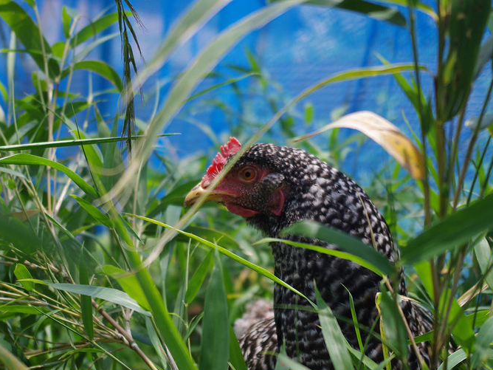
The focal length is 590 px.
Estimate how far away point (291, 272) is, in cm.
48.0
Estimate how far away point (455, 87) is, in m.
0.291
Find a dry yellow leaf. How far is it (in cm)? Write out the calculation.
Position in the image: (381, 137)
Edge pixels: (339, 118), (422, 159)
Size in pixels = √((422 − 339)² + (159 − 118)²) = 93 px
True size ≈ 4.8 cm
Distance = focal length × true size ÷ size in pixels = 590 × 4.8 ÷ 93 = 30.5 cm
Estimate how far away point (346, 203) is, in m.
0.470
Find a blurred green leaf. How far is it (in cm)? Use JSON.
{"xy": [215, 334], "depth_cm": 34.0}
